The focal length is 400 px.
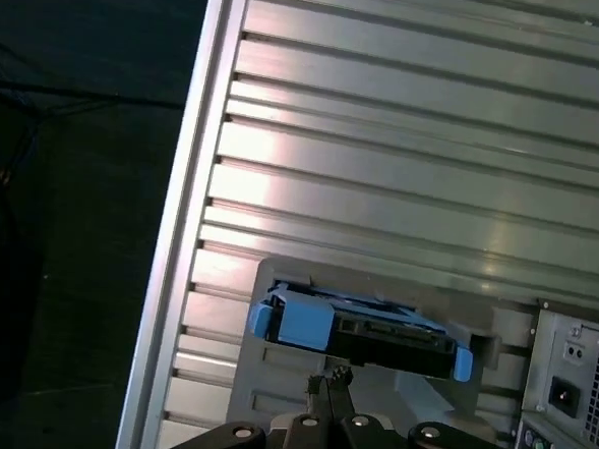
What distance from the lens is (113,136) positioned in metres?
1.20

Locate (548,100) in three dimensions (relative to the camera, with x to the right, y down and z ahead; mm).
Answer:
(234, -116, 374)

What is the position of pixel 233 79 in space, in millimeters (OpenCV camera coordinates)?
(-62, -136, 383)

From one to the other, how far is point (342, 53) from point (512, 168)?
19.1cm

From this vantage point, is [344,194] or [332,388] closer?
[332,388]

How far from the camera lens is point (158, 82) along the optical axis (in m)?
1.22

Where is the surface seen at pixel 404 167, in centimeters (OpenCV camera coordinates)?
(9.7, -5.2, 37.2)

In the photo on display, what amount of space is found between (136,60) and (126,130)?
219 millimetres

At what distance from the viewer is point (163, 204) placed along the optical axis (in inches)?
46.68

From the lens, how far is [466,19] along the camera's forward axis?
377 millimetres

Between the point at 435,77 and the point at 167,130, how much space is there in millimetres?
984

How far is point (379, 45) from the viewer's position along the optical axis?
377 millimetres

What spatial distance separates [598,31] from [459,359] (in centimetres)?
36.2

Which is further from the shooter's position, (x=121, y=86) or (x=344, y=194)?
(x=121, y=86)

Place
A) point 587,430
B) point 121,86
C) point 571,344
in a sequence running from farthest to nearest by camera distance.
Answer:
1. point 121,86
2. point 571,344
3. point 587,430

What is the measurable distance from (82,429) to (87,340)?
26.0cm

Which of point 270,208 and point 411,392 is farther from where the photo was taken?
point 270,208

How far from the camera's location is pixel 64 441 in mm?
1155

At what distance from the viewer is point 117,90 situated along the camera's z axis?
1.22 metres

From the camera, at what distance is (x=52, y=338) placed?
1.17 m

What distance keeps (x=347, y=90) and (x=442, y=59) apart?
0.09m

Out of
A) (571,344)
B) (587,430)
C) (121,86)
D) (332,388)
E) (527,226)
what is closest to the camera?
(332,388)

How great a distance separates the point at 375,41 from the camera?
378 millimetres
